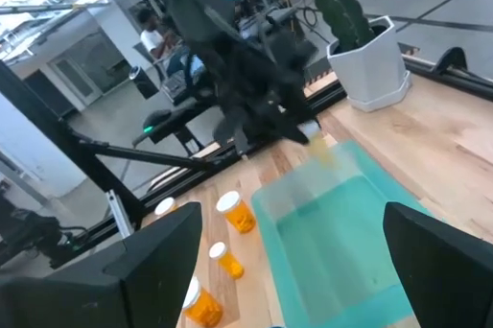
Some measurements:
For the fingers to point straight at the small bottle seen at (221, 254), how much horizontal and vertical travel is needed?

left: 7.1 cm, down: 23.0 cm

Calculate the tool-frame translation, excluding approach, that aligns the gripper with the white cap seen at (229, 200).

left: 6.7 cm, down: 19.5 cm

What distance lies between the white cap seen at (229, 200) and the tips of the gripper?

around 43.7 cm

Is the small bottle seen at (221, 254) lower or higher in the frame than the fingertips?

lower

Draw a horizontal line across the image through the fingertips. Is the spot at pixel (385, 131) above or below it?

above

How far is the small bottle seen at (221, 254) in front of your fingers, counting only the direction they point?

around 28.4 cm

